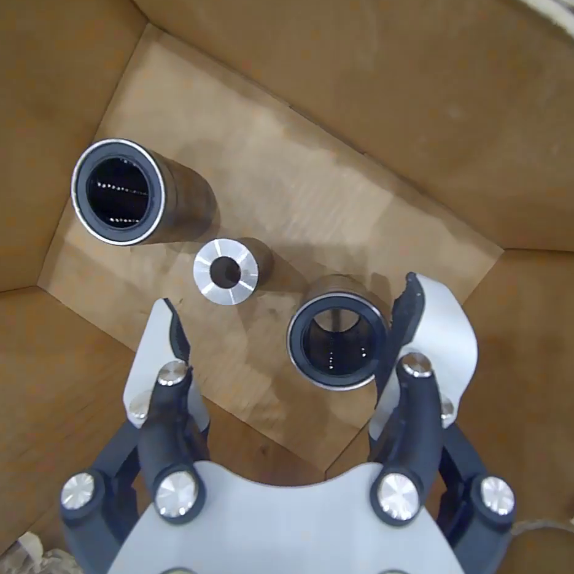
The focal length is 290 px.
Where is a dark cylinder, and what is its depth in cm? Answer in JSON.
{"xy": [129, 193], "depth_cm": 17.4}
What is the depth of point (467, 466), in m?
0.07
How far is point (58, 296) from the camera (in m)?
0.23
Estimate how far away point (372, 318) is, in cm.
13.8
